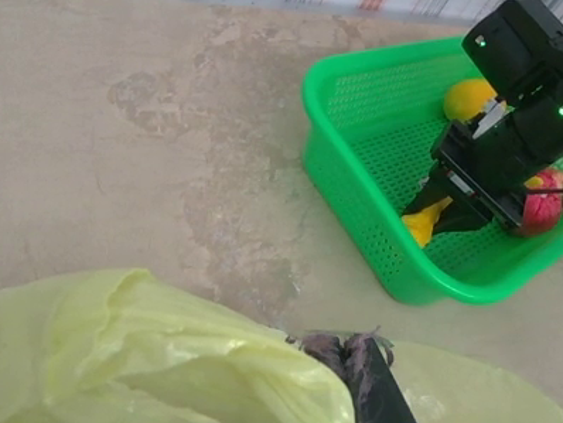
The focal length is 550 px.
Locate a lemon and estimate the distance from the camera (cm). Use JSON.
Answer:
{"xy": [467, 99], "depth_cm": 64.4}

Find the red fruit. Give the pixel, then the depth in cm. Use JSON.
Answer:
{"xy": [542, 207], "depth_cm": 55.2}

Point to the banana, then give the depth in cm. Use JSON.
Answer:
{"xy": [423, 219], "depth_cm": 52.4}

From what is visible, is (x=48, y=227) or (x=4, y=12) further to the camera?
(x=4, y=12)

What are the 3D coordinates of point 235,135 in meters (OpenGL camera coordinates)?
(-0.044, 0.076, -0.548)

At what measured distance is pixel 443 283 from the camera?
412 mm

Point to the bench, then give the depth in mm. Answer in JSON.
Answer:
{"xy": [60, 118], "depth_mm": 488}

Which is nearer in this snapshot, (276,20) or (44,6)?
(44,6)

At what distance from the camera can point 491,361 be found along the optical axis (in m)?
0.509

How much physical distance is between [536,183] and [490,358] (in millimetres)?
200

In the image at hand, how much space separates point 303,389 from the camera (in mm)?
80

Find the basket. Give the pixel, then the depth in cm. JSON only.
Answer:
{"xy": [364, 125], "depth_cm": 60.8}

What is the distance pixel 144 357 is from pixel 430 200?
1.473 feet

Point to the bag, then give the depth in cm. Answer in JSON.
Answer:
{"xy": [159, 351], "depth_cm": 9.1}

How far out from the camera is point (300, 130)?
0.584m

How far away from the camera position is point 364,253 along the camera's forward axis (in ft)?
1.684

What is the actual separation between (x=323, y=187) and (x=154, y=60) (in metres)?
0.215

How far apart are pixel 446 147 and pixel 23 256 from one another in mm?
344

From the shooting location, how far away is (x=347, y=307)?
1.600 feet

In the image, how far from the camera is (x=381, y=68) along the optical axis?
550 millimetres

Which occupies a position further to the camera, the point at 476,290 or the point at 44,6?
the point at 44,6

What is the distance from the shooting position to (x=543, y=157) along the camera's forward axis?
0.427m

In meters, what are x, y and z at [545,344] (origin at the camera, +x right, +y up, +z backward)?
(0.268, -0.135, -0.544)
